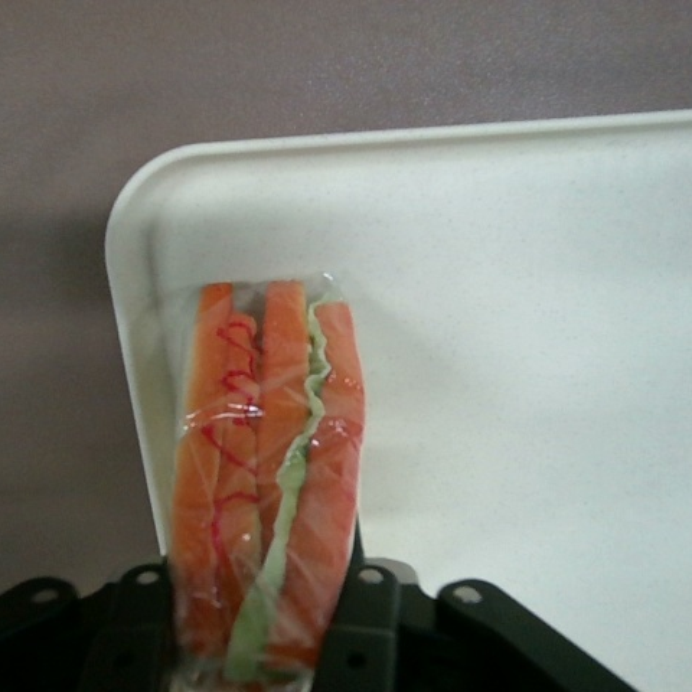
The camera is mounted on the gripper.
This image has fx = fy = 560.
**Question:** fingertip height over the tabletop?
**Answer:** Approx. 4.9 centimetres

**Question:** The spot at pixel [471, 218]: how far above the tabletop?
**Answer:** Approx. 0.0 centimetres

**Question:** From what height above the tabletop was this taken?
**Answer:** Approx. 18.9 centimetres

